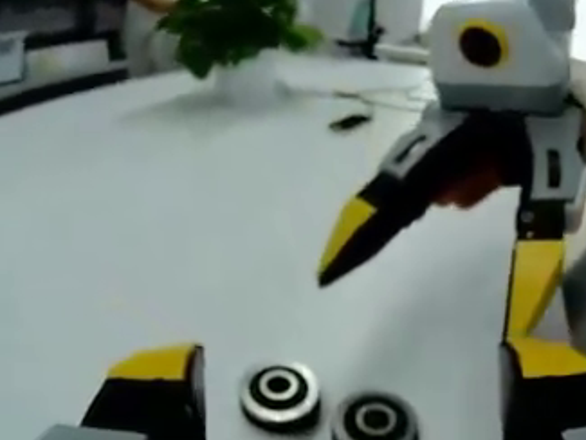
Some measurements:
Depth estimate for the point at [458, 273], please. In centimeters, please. 29.9 centimeters
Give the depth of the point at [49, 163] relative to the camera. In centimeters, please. 50.4 centimeters
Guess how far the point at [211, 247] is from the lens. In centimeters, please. 33.5 centimeters
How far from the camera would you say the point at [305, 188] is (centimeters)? 44.6 centimeters
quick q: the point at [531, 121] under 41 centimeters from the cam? yep
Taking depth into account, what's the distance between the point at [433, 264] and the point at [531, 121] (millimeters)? 169 millimeters
